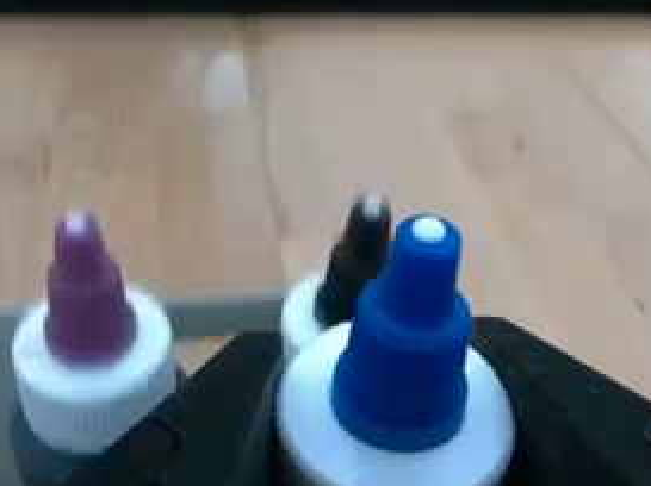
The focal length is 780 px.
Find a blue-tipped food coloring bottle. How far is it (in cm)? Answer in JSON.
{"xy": [401, 408], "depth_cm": 7.7}
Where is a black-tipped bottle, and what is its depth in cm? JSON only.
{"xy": [361, 248], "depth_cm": 12.5}
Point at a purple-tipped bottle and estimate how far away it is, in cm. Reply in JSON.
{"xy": [89, 337], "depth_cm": 12.6}
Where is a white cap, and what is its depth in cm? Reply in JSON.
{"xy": [361, 480], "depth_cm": 7.7}
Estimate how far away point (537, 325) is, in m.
0.281
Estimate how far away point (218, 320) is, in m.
0.168
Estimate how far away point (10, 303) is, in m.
0.272
